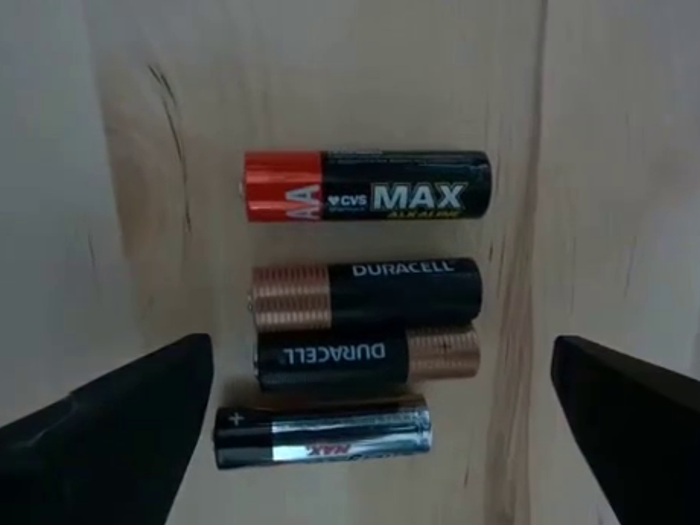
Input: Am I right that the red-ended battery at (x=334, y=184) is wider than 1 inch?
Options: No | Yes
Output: No
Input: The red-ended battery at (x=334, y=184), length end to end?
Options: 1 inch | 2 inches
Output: 2 inches
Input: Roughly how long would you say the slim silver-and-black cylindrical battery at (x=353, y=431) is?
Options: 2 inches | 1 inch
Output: 2 inches
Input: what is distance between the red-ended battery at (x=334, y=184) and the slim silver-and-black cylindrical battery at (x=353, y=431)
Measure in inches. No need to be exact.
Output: 2 inches
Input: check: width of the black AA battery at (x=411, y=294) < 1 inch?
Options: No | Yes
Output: Yes
